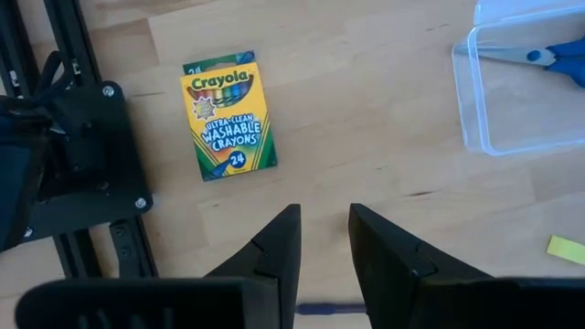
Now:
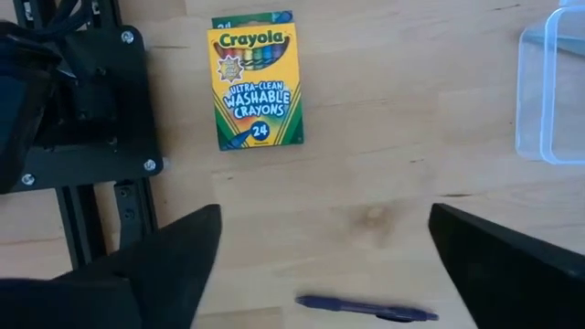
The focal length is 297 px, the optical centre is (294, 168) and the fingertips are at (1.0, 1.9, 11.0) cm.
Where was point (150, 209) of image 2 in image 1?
[145, 244]
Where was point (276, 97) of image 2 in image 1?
[248, 128]
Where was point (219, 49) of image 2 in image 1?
[192, 92]
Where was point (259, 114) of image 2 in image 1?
[234, 145]
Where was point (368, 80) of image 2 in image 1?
[328, 103]
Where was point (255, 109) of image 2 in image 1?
[230, 140]
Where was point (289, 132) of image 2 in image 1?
[263, 157]
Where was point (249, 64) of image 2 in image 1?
[221, 102]
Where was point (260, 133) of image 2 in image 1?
[238, 162]
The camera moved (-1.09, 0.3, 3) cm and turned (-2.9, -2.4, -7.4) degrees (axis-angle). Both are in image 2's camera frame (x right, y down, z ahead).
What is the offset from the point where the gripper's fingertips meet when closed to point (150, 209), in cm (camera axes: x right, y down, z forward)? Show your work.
Same point in image 1: (145, 244)
Lens distortion: small
Corrected for the turn = (145, 244) rotated by (2.9, 2.4, 7.4) degrees = (154, 209)
Shift in x = 154 - 150 = 4 px, too small to triangulate
Depth ≈ 28.0 cm
Right of the camera ≈ -13.8 cm
Down from the camera ≈ 4.0 cm
From the fingertips = (right, down, depth) - fingertips = (-13.8, 4.0, 28.0) - (1.0, 1.9, 11.0) = (-14.8, 2.1, 17.0) cm
Between the fingers? no
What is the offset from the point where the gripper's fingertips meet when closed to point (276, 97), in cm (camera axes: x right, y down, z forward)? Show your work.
Same point in image 1: (248, 128)
Lens distortion: small
Corrected for the turn = (248, 128) rotated by (2.9, 2.4, 7.4) degrees = (267, 108)
Shift in y = 108 - 97 = 11 px
Pixels from centre = 108 - 168 = -60 px
Depth = (focal length · move down - pixels from centre · move ahead) / shift = (297 · 0.3 - (-60) · 3) / 11 = (89.1 - (-180)) / 11 = 269.1 / 11 = 24.5 cm
Right of the camera = (x - centre x) · depth / focal length = (276 - 294) · 24.5 / 297 = -1.5 cm
Down from the camera = (y - centre y) · depth / focal length = (97 - 168) · 24.5 / 297 = -5.9 cm
From the fingertips = (right, down, depth) - fingertips = (-1.5, -5.9, 24.5) - (1.0, 1.9, 11.0) = (-2.5, -7.8, 13.5) cm
Between the fingers? no
